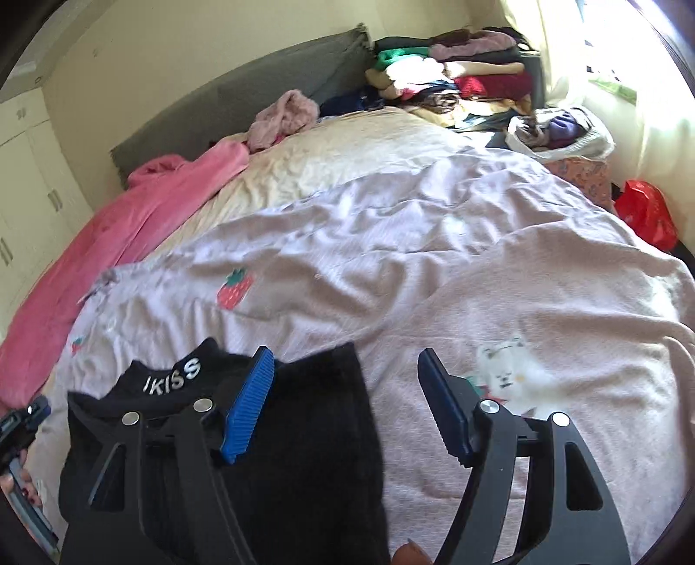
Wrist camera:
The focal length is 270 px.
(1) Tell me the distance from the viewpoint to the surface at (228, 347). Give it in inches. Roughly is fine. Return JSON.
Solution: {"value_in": 10}
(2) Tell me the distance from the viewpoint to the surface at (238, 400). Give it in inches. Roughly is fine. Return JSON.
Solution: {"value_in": 3}
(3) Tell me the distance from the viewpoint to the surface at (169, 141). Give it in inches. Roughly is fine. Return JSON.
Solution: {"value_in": 57}
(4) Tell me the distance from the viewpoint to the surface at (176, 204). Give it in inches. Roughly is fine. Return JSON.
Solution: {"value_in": 28}
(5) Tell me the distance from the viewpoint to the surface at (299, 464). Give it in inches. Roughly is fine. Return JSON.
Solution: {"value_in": 6}
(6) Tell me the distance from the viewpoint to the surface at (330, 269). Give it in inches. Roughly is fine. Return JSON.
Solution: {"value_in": 11}
